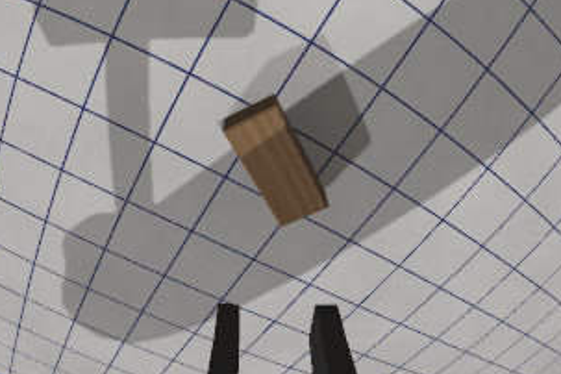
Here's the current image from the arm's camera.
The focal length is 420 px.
Give the along-axis distance from the fingertip plane to the block near 276,160. 0.067 m
